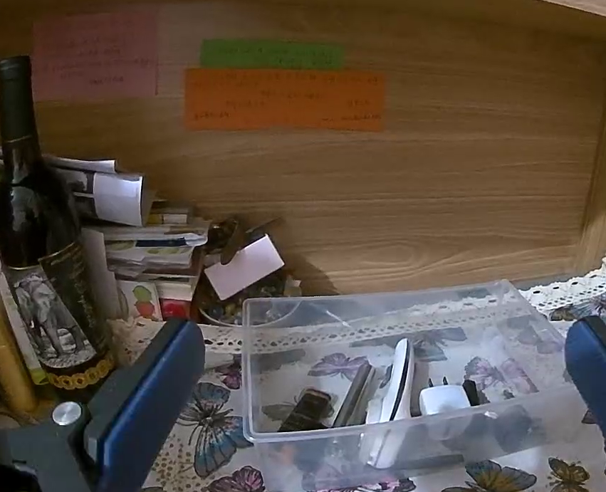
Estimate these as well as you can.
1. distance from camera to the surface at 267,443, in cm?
roughly 24.7cm
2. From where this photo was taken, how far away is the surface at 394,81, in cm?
roughly 42.8cm
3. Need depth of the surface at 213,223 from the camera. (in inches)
roughly 18.4in
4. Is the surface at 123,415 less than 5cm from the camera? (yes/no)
no
